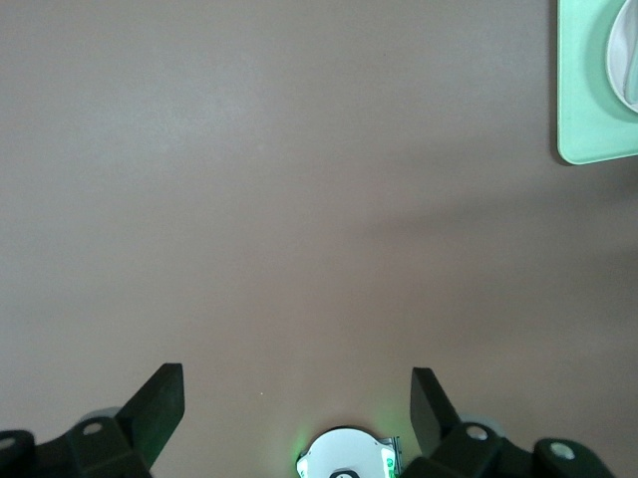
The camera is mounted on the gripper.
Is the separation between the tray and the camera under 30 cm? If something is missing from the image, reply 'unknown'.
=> no
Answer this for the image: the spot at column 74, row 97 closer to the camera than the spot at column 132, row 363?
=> yes
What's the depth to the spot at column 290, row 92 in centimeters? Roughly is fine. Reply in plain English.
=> Approximately 56 cm.
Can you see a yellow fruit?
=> no
